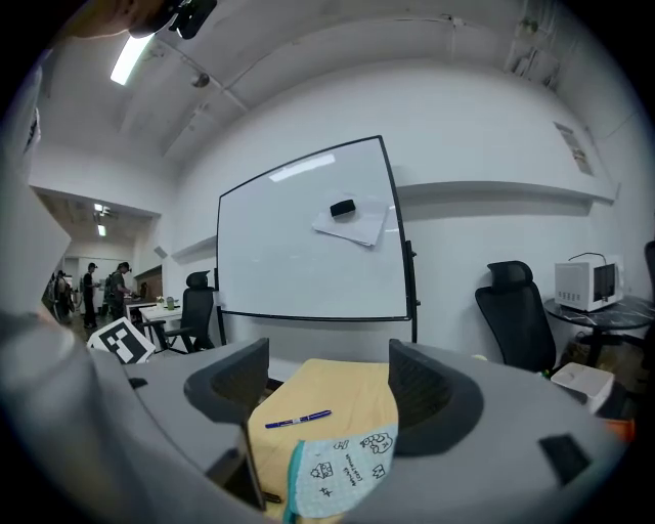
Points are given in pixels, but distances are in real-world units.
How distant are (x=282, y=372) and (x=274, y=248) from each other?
1.02 metres

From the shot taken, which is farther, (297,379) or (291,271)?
(291,271)

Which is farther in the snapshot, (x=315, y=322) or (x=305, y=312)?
(x=315, y=322)

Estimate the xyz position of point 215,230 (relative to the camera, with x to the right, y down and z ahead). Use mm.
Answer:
(-1024, -317, 1223)

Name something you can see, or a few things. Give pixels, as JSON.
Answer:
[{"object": "pouch", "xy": [344, 470]}]

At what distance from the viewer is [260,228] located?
0.83m

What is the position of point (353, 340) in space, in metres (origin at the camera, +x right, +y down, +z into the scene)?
(0.171, 0.482, 0.925)

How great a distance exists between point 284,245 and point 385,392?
28.68 inches

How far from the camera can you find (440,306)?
769 millimetres

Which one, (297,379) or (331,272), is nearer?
(297,379)

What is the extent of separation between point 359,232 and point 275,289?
509 millimetres

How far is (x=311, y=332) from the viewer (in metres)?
1.02

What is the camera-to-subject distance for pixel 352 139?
822mm

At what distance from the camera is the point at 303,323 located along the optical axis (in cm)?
104.3

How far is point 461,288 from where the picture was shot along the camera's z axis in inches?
28.71

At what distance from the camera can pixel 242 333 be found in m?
1.25

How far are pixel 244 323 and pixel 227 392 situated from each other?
145.4 centimetres

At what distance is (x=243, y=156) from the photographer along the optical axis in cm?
116.9
